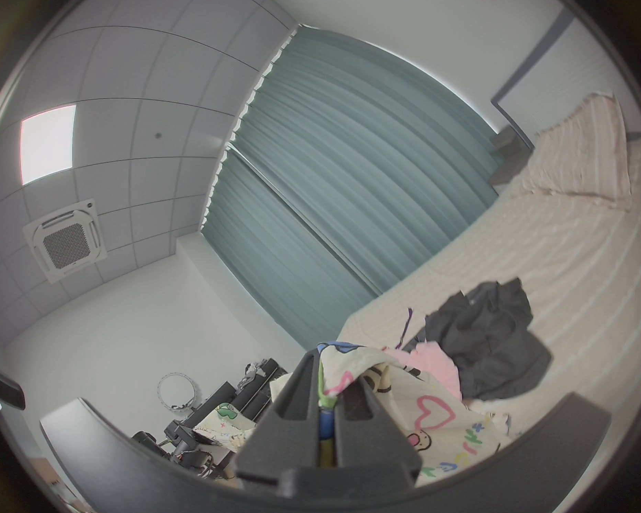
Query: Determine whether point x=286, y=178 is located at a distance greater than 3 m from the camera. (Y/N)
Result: N
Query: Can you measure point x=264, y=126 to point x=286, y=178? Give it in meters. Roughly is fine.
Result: 0.7
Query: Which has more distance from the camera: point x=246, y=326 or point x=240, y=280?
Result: point x=240, y=280
